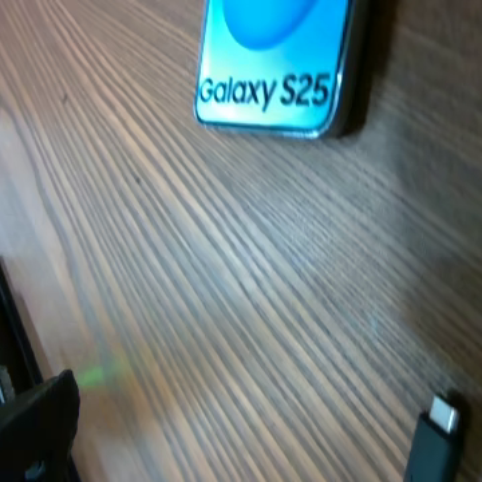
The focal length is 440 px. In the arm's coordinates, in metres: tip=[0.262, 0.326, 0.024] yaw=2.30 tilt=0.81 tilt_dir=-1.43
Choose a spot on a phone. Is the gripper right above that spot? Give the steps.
Phone: pixel (281, 44)
Going straight down, the gripper lands at: (372, 363)
Gap right in the picture ≈ -0.022 m
Gap up in the picture ≈ 0.091 m
Picture right, in the arm's axes = (cos(yaw), sin(yaw)) = (cos(2.30), sin(2.30)) = (-0.666, 0.746)
Picture up, in the arm's axes = (-sin(yaw), cos(yaw)) = (-0.746, -0.666)
Move = gap right × picture right + gap up × picture up = -0.022 × (-0.666, 0.746) + 0.091 × (-0.746, -0.666) = (-0.053, -0.077) m
New position = tip + move = (0.262, 0.326) + (-0.053, -0.077) = (0.209, 0.249) m
Distance to move = √((-0.053)² + (-0.077)²) = 0.093 m
Lined up (within 0.02 m)? 0.093 ≥ 0.02, so no
